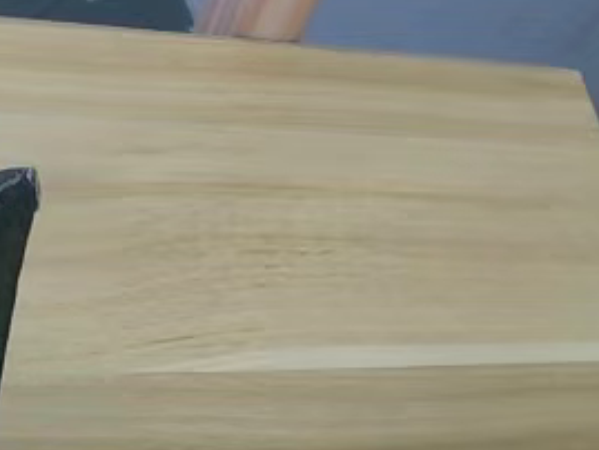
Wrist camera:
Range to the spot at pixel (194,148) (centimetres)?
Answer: about 21.6 cm
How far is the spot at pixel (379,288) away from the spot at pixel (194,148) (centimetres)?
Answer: about 5.6 cm
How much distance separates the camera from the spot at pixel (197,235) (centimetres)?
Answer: about 20.4 cm
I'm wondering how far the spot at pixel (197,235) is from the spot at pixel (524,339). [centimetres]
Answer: about 8.3 cm
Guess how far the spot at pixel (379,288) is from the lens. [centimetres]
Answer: about 21.1 cm
